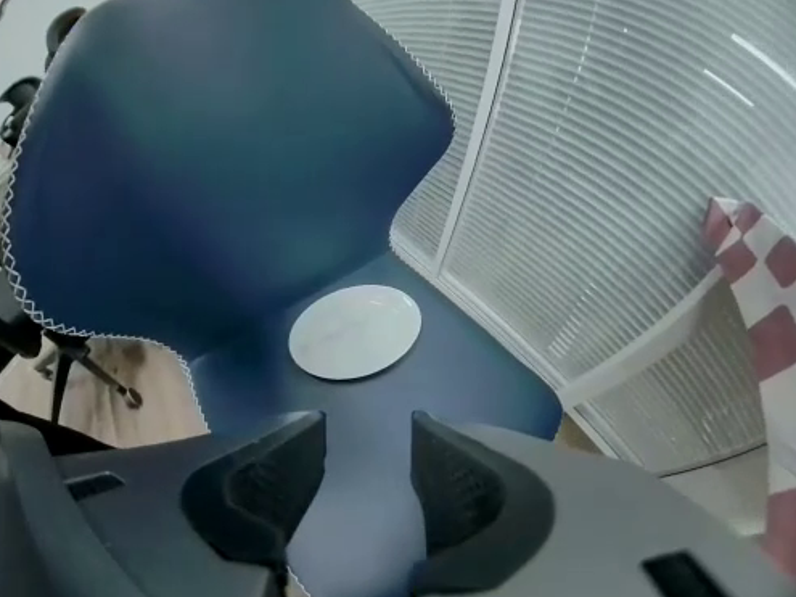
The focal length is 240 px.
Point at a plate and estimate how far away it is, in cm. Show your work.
Position in the image: (356, 330)
Edges: (292, 353), (419, 311)
Apparent size = sqrt((419 - 292)^2 + (353 - 311)^2) = 134 px
Actual size: about 17.9 cm
Depth = focal length * actual size / apparent size = 240 * 17.9 / 134 = 32.1 cm
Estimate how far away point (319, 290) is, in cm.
36.9
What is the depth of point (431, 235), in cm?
89.0
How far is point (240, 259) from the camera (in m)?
0.256
